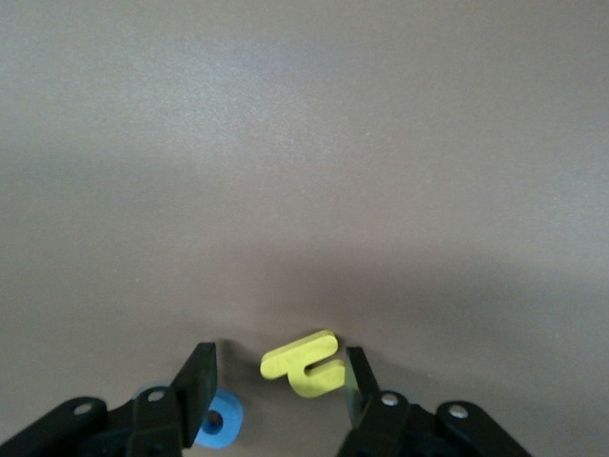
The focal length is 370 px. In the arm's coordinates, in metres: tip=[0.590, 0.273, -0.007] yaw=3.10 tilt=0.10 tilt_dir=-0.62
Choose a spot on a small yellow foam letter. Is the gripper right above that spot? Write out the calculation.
Small yellow foam letter: pixel (290, 361)
Where the gripper would land: (282, 364)
Error right in the image ≈ 0.005 m
Error up in the image ≈ 0.005 m
Image right, in the arm's axes = (cos(yaw), sin(yaw)) = (cos(3.10), sin(3.10)) = (-0.999, 0.042)
Image up, in the arm's axes = (-sin(yaw), cos(yaw)) = (-0.042, -0.999)
Move = error right × image right + error up × image up = 0.005 × (-0.999, 0.042) + 0.005 × (-0.042, -0.999) = (-0.005, -0.005) m
New position = tip + move = (0.590, 0.273) + (-0.005, -0.005) = (0.585, 0.268) m
Length of the move = √((-0.005)² + (-0.005)²) = 0.007 m
Lined up (within 0.02 m)? 0.007 < 0.02, so yes
